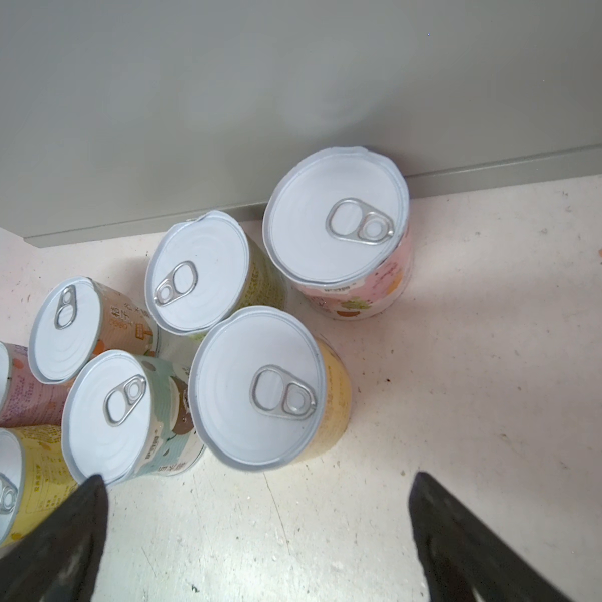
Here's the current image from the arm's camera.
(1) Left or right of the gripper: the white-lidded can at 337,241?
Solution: right
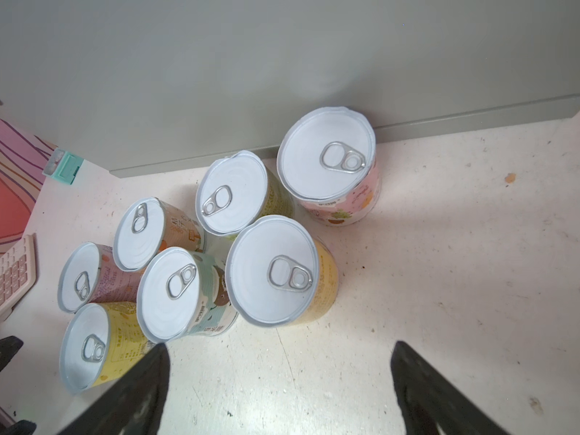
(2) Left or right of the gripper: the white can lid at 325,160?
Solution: right
